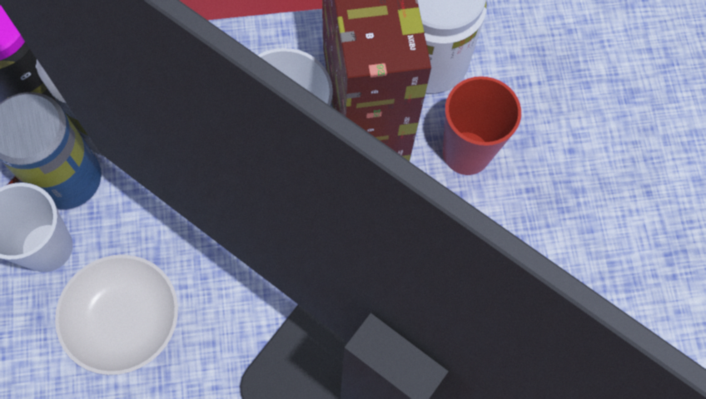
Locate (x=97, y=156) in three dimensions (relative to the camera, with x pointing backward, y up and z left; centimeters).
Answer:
(-81.0, 4.2, 24.9)

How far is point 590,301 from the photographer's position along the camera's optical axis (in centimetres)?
27.0

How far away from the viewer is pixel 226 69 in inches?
12.09

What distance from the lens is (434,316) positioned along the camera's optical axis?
1.309 ft

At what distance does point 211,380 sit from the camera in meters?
0.74

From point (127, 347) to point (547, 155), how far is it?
0.44 metres

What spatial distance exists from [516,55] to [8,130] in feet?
1.62

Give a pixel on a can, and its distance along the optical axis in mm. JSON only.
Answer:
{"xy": [47, 150], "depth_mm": 681}

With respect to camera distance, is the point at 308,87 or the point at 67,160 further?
the point at 308,87

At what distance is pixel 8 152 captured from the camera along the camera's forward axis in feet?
2.23

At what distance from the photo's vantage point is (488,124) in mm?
796

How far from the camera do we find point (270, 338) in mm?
754

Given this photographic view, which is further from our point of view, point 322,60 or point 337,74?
point 322,60

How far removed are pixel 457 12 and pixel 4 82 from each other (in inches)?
15.77

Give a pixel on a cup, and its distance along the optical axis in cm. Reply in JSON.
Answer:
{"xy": [478, 120], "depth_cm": 80.1}

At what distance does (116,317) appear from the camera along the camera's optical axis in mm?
753

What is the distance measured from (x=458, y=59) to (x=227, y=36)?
0.51 meters

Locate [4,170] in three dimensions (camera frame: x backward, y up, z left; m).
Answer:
(-0.803, 0.028, 0.337)

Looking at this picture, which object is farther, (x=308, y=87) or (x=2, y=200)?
(x=308, y=87)
